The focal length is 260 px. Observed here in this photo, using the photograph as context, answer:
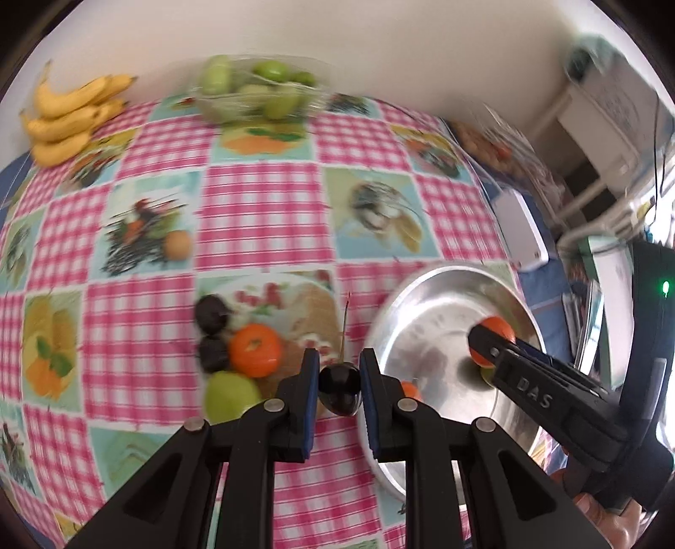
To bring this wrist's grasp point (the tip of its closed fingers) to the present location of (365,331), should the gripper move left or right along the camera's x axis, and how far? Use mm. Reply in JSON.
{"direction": "right", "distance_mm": 25}

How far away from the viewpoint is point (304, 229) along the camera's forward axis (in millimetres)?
236

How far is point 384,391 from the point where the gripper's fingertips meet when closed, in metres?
0.049

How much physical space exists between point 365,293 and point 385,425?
0.163m

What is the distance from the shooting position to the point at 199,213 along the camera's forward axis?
215mm

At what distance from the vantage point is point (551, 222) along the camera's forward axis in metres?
0.410

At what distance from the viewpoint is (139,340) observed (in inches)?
6.47

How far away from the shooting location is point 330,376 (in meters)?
0.115

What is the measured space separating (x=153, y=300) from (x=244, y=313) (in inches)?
3.28

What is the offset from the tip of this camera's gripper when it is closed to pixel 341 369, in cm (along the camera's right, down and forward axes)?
(0.3, 0.2, -1.3)

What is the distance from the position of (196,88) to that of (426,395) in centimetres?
41.6

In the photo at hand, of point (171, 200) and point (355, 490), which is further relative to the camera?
point (171, 200)

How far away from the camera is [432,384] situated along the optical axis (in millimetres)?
214

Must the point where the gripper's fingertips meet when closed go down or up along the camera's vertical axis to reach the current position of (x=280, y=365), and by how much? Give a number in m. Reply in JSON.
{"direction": "down", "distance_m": 0.023}

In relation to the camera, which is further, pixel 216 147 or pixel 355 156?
pixel 355 156

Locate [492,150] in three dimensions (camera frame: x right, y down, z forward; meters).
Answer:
(0.307, -0.274, 0.385)

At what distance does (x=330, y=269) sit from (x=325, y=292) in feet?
0.072

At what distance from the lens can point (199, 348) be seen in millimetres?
161

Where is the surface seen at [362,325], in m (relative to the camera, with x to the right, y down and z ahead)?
(0.022, 0.030, 0.217)

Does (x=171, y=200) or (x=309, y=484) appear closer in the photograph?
(x=309, y=484)

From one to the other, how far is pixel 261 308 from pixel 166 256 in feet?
0.335

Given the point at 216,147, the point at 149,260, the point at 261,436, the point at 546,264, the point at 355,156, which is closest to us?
the point at 261,436

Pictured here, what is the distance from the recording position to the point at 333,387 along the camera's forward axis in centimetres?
11.3

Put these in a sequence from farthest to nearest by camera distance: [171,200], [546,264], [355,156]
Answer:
[546,264]
[355,156]
[171,200]

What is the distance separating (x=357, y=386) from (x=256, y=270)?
0.138 metres

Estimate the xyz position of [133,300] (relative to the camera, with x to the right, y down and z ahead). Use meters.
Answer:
(-0.174, 0.009, 0.173)

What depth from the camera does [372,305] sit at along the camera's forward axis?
0.226 metres
